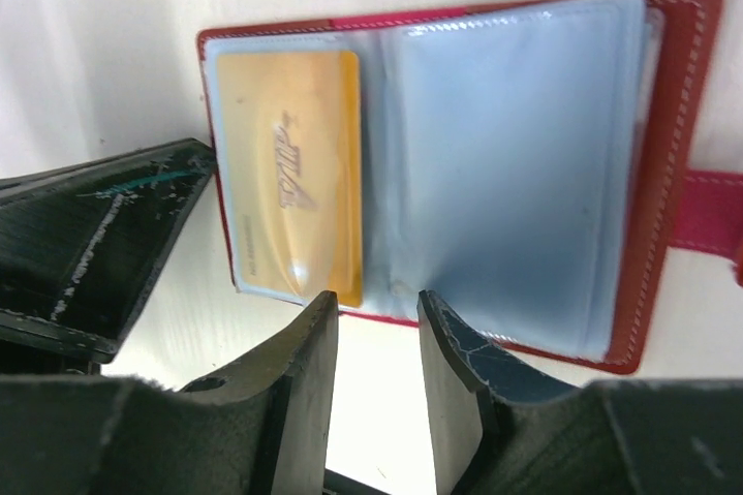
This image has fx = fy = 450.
Operator: Imagine arms parked at each side of the frame. Which arm, right or left, would need to stretch more to reach the red wallet?
A: right
B: left
Robot: B
Operator: If you numbered the yellow-orange credit card @ <288, 91> and the red wallet from left to right, which would get number 1: the red wallet or the yellow-orange credit card @ <288, 91>?
A: the yellow-orange credit card
B: the red wallet
Robot: A
Operator: Moving your eyes upward from the bottom of the picture, which do you hit first: the red wallet or the yellow-orange credit card @ <288, 91>?
A: the yellow-orange credit card
B: the red wallet
Robot: B
Operator: Treating the image as a 2D array with row 0 at the bottom, is the yellow-orange credit card @ <288, 91> in a lower-numbered row than the red wallet?
A: no
B: yes
Robot: A
